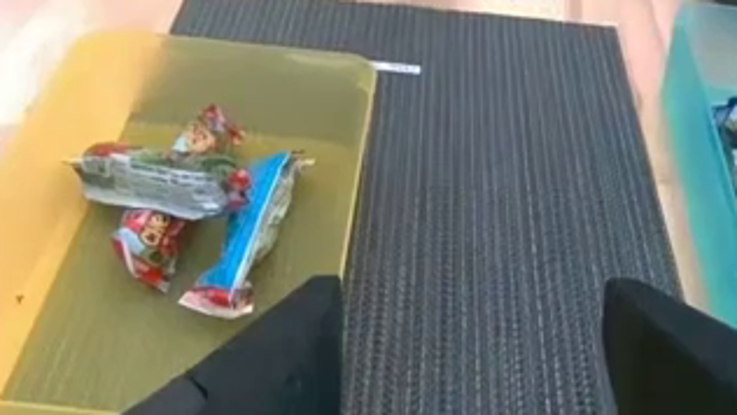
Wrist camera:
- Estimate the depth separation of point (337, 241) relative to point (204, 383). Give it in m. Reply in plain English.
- 0.375 m, approximately.
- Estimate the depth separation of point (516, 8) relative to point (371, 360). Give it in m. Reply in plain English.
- 0.237 m, approximately.
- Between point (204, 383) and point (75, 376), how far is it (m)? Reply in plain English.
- Just about 0.343 m.
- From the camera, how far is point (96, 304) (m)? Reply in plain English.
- It's 0.414 m away.
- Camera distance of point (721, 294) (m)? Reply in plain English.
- The camera is 0.412 m from point (721, 294).
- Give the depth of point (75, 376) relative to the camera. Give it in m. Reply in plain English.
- Roughly 0.384 m from the viewpoint.
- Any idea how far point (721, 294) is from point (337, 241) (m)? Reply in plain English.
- approx 0.221 m
